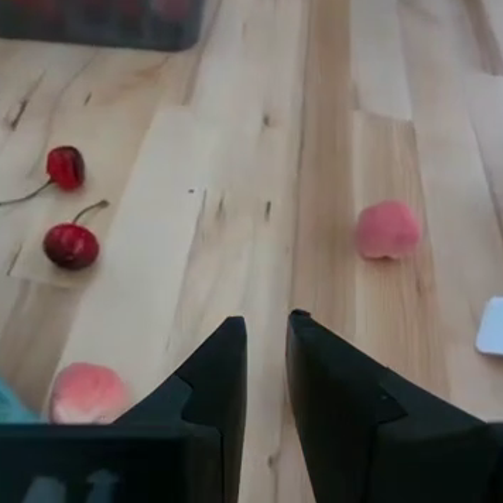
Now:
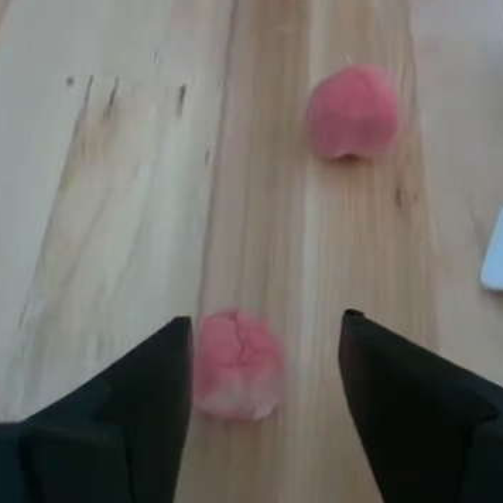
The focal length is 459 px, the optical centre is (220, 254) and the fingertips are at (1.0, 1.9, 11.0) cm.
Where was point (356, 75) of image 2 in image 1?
[393, 206]
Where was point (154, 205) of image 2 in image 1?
[253, 280]
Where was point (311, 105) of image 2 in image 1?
[360, 223]
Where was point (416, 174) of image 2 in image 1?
[429, 272]
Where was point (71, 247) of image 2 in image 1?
[198, 304]
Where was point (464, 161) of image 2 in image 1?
[461, 267]
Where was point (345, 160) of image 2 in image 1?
[382, 260]
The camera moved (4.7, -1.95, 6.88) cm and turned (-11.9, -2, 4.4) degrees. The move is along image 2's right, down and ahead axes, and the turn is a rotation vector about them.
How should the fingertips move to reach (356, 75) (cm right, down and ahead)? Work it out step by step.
In image 1: (393, 206)
Lens distortion: small
With the camera's turn undone = (393, 206) rotated by (11.9, 2, -4.4) degrees = (412, 90)
Parallax in x = 412 - 356 = 56 px
Pixels from centre = 412 - 220 = 192 px
Depth = (focal length · move right - pixels from centre · move ahead) / parallax = (459 · 4.7 - 192 · 6.88) / 56 = (2157.3 - 1320.96) / 56 = 836.34 / 56 = 14.9 cm
Right of the camera = (x - centre x) · depth / focal length = (356 - 220) · 14.9 / 459 = 4.4 cm
Down from the camera = (y - centre y) · depth / focal length = (75 - 254) · 14.9 / 459 = -5.8 cm
Offset = (right, down, depth) - fingertips = (4.4, -5.8, 14.9) - (1.0, 1.9, 11.0) = (3.4, -7.7, 3.9) cm
Between the fingers? no
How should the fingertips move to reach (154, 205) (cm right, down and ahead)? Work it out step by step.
In image 1: (253, 280)
Lens distortion: small
With the camera's turn undone = (253, 280) rotated by (11.9, 2, -4.4) degrees = (268, 181)
Parallax in x = 268 - 154 = 114 px
Pixels from centre = 268 - 220 = 48 px
Depth = (focal length · move right - pixels from centre · move ahead) / parallax = (459 · 4.7 - 48 · 6.88) / 114 = (2157.3 - 330.24) / 114 = 1827.06 / 114 = 16.0 cm
Right of the camera = (x - centre x) · depth / focal length = (154 - 220) · 16.0 / 459 = -2.3 cm
Down from the camera = (y - centre y) · depth / focal length = (205 - 254) · 16.0 / 459 = -1.7 cm
Offset = (right, down, depth) - fingertips = (-2.3, -1.7, 16.0) - (1.0, 1.9, 11.0) = (-3.3, -3.6, 5.0) cm
Between the fingers? no
